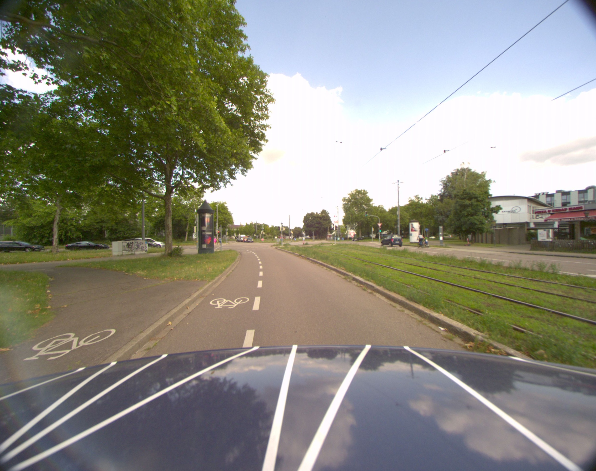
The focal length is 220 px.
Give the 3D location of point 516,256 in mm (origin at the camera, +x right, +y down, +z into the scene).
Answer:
(16423, 1608, 16505)

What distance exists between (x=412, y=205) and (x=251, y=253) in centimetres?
5530

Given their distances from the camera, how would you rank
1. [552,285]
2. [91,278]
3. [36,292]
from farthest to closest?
[91,278] → [552,285] → [36,292]

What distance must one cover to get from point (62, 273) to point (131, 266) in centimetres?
272

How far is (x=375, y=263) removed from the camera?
1286cm

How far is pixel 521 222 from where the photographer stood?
4775 centimetres

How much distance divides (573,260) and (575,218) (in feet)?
29.8

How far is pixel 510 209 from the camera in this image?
4556 cm

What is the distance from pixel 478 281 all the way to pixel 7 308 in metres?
13.1

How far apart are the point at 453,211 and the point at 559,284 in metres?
33.1

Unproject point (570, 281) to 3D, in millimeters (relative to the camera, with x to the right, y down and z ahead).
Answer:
(8785, 1480, 7097)

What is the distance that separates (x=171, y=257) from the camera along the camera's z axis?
46.3 ft

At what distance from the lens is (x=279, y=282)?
7718 millimetres

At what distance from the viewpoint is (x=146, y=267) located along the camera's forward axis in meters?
10.7

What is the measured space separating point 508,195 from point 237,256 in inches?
2263

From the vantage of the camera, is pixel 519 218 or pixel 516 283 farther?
pixel 519 218

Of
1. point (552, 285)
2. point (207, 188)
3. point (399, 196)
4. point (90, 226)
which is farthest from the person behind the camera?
point (90, 226)

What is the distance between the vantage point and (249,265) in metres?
12.3

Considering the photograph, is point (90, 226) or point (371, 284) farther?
point (90, 226)

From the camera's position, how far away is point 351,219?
72.7m

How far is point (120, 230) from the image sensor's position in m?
46.3

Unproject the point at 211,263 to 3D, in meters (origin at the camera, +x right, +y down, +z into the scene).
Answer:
(-4.82, 1.57, 11.89)

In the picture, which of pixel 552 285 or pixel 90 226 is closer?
pixel 552 285
